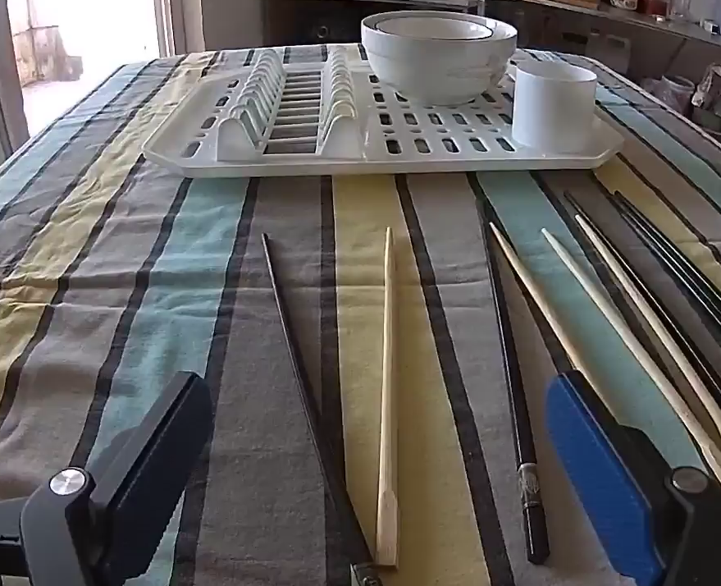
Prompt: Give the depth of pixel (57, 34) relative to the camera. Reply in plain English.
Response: In this image, the depth of pixel (57, 34) is roughly 172.5 cm.

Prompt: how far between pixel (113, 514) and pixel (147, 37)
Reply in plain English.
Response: Between pixel (113, 514) and pixel (147, 37), the distance is 168.4 cm.

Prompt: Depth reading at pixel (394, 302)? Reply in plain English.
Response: The camera sees pixel (394, 302) at a depth of 25.0 cm.

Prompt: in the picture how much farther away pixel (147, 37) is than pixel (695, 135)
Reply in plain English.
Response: Along the depth axis, pixel (147, 37) lies beyond pixel (695, 135) by 91.8 cm.

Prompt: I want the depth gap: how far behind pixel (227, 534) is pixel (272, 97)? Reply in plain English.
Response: Depth-wise, pixel (272, 97) exceeds pixel (227, 534) by 30.5 cm.

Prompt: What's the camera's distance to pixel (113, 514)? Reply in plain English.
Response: The distance from the camera to pixel (113, 514) is 6.8 cm.

